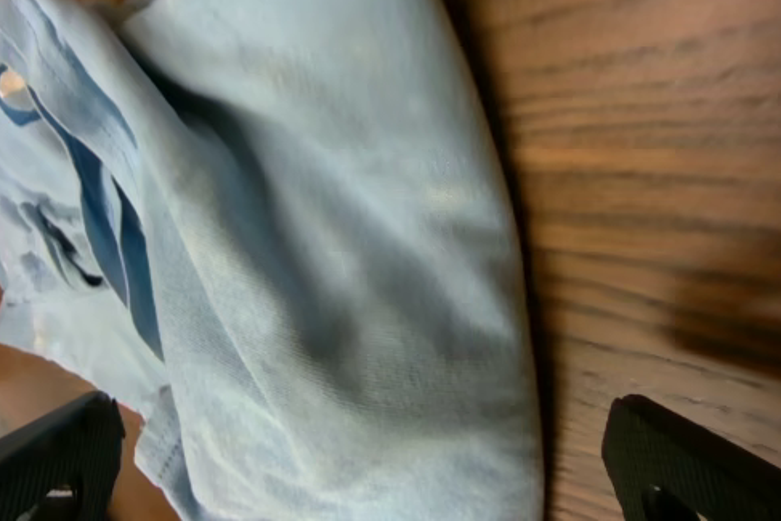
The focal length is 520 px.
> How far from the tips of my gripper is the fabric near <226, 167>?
8.1 cm
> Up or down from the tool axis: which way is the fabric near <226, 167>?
up
